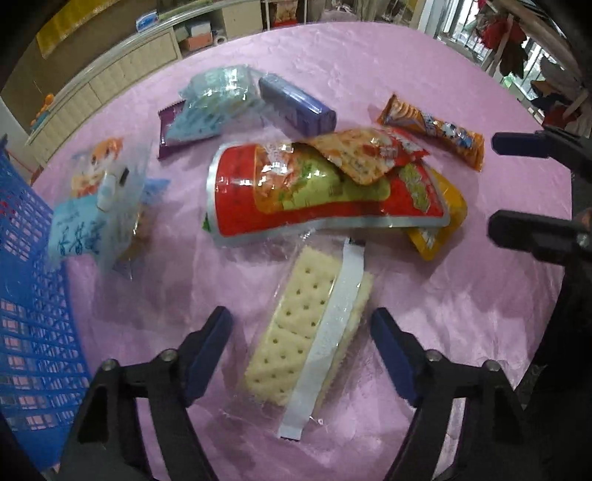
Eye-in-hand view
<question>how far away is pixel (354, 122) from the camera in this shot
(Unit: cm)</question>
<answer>Roughly 15.7 cm.</answer>
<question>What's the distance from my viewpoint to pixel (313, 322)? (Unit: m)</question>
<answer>Depth: 0.096 m.</answer>
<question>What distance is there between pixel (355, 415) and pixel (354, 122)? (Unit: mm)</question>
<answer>I get 197 mm.</answer>
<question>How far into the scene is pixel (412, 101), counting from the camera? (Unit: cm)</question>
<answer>17.0 cm, roughly.</answer>
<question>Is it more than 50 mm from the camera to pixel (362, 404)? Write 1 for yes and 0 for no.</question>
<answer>1</answer>
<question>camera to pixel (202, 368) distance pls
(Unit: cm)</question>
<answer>Close to 7.1 cm.</answer>
